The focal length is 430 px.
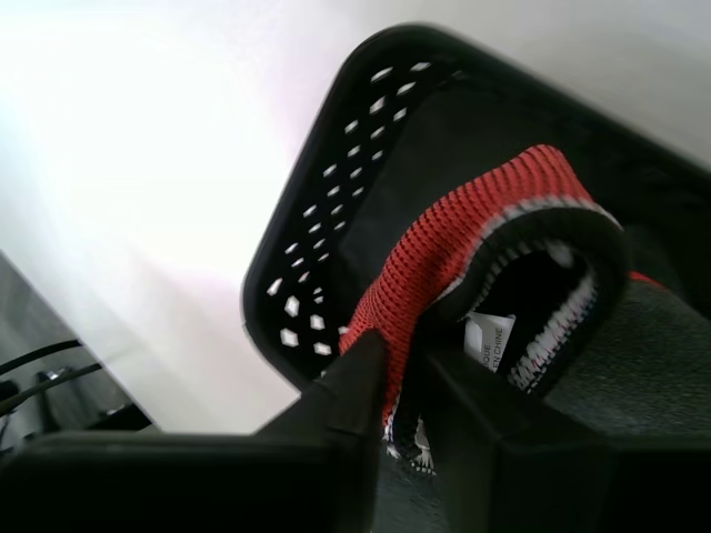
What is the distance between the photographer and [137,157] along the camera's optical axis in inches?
10.72

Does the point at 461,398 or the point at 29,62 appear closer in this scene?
the point at 461,398

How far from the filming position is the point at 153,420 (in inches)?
12.56

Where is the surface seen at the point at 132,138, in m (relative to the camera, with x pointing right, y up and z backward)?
(-0.146, 0.083, -0.271)

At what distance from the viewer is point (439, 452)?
0.082 metres

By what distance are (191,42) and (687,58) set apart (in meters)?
0.232

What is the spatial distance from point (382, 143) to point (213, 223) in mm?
119

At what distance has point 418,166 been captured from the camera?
0.660ft

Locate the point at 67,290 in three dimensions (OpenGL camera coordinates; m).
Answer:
(-0.234, -0.017, -0.338)

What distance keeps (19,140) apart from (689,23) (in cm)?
41.2

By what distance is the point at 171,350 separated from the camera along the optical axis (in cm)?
29.6

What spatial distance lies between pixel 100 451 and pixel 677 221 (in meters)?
0.194

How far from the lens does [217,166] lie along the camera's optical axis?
0.247 meters

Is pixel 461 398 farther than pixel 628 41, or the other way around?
pixel 628 41

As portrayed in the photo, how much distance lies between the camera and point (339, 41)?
0.200m

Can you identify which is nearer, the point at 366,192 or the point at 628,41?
the point at 628,41

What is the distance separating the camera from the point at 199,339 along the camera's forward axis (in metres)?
0.283

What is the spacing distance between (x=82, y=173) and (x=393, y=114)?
238 millimetres

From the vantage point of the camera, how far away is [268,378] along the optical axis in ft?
0.873

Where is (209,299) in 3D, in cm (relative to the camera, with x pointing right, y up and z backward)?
(-9.7, -1.9, -27.2)

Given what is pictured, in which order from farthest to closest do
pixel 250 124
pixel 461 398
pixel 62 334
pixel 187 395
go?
pixel 62 334 → pixel 187 395 → pixel 250 124 → pixel 461 398

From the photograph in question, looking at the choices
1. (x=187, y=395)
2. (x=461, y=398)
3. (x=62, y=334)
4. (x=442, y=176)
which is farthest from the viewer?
(x=62, y=334)

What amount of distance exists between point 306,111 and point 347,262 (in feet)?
0.259
